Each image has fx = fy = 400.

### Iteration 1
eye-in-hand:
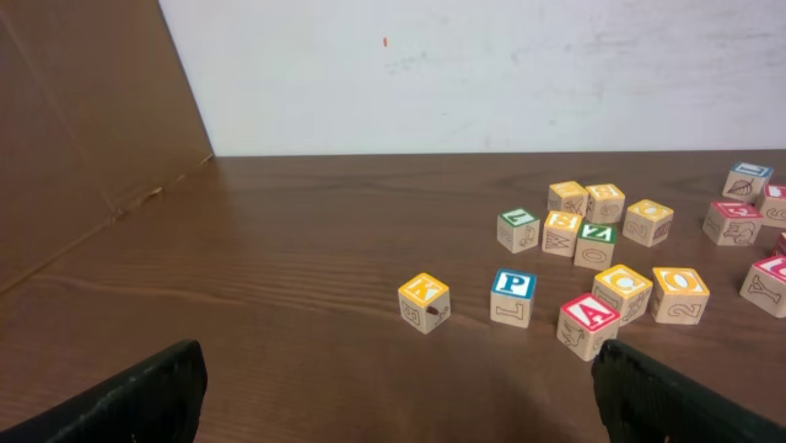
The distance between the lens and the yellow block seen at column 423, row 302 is 30 cm.

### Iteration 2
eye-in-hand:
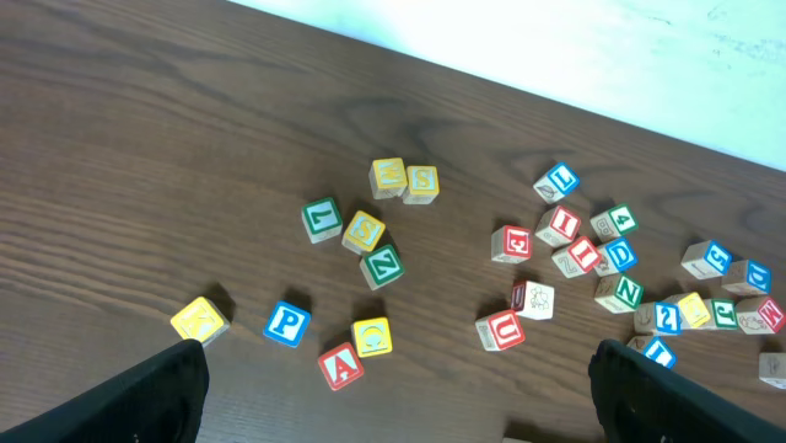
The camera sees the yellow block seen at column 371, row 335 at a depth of 34 cm.
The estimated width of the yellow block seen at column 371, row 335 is 3 cm.
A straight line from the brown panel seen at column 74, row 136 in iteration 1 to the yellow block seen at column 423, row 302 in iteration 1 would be 49 cm long.
